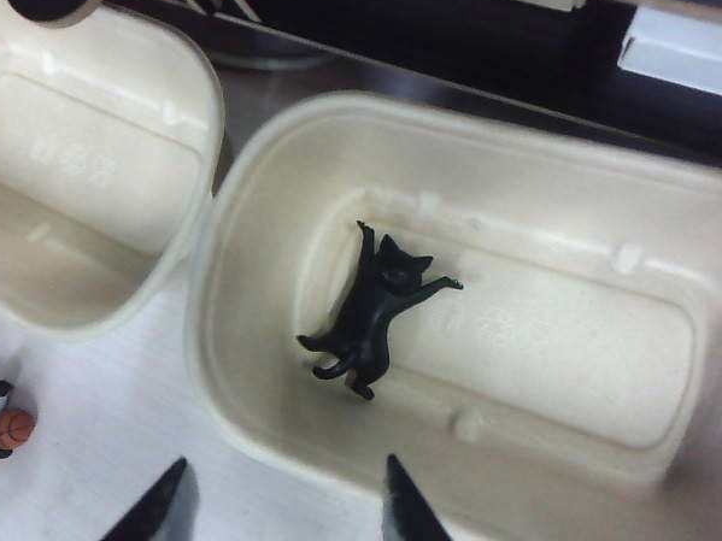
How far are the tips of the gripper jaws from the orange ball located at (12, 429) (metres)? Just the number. 0.188
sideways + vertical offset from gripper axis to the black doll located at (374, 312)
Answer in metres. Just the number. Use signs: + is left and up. (-0.018, -0.037)
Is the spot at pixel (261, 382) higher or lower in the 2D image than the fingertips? higher
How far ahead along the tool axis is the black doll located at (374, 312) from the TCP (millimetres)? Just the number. 90
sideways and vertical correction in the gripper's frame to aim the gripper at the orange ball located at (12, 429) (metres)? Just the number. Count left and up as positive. (0.130, -0.101)
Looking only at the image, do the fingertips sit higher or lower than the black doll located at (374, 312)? lower
